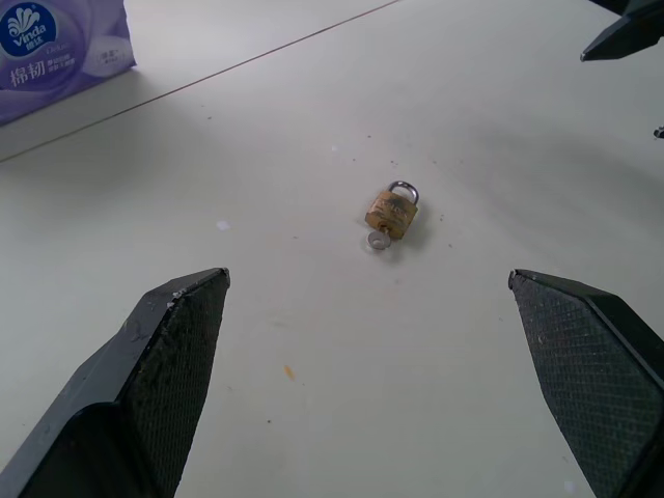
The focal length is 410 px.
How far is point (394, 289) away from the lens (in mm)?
213

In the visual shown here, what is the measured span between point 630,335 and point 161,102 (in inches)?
11.19

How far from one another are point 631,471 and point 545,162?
0.939ft

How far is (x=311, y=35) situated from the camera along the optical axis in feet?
1.183

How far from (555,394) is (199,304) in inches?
2.92

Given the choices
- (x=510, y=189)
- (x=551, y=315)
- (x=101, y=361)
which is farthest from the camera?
(x=510, y=189)

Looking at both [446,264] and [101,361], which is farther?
[446,264]

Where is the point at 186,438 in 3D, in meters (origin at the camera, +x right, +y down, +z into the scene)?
(-0.026, 0.033, 0.073)

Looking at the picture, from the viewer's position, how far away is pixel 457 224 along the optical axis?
251mm

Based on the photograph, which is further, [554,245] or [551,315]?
[554,245]

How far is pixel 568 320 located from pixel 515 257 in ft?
0.576

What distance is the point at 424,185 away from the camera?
269mm

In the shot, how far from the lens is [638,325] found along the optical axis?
6.8 centimetres

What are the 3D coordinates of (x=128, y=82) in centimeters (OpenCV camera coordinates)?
(-13.8, -11.5, 27.6)

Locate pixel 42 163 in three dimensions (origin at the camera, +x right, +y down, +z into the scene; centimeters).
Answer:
(-15.9, -4.8, 22.2)

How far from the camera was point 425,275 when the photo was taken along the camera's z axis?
22.2cm

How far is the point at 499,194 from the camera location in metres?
0.274

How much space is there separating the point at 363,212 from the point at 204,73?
163 mm

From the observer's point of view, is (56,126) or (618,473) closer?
(618,473)

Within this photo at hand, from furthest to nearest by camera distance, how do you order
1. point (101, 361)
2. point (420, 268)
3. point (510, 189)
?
point (510, 189), point (420, 268), point (101, 361)

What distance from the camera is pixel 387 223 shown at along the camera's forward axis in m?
0.228

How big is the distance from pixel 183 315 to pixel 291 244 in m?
0.148

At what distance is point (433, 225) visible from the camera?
0.247 m
